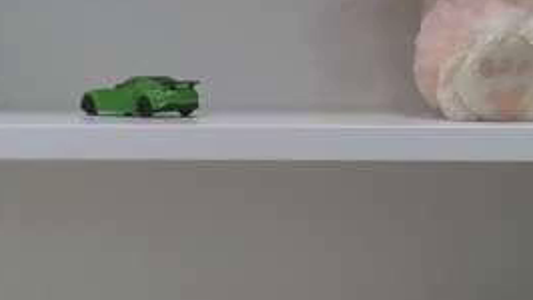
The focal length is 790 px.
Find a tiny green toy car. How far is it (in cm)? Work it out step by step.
Location: (141, 95)
Edge pixels: (85, 97), (199, 97)
Apparent size = 199 − 85 = 114 px
Physical size ≈ 7.4 cm
Distance = focal length × physical size / apparent size = 790 × 7.4 / 114 = 51.3 cm
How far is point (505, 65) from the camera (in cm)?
42.2
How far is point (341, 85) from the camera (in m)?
0.64
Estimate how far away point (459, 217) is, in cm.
65.3
